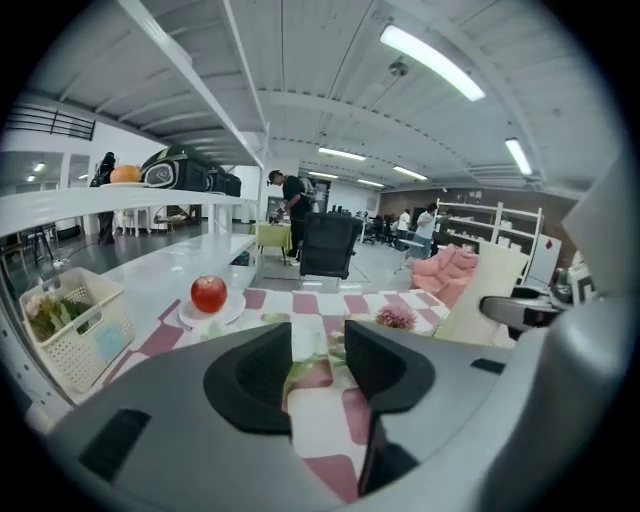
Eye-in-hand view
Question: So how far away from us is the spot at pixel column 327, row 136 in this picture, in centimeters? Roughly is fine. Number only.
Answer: 319

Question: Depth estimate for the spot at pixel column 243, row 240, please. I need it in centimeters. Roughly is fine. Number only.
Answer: 141

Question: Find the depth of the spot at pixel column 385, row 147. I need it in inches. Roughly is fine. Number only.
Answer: 126

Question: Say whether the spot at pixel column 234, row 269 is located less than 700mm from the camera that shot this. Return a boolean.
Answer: False

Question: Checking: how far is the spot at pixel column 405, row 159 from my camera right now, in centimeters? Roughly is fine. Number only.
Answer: 357

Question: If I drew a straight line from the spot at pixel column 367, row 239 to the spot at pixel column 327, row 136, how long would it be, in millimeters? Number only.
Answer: 3707

